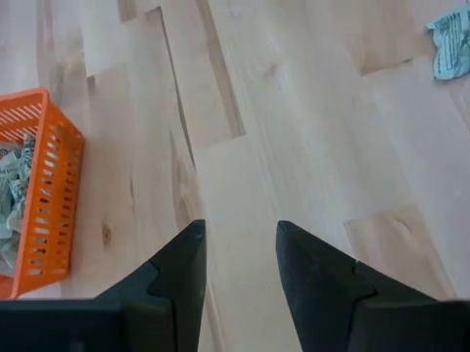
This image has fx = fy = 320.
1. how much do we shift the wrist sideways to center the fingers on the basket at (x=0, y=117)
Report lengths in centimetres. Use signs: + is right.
-19.0
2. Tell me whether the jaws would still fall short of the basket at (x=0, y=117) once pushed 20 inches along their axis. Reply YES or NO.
NO
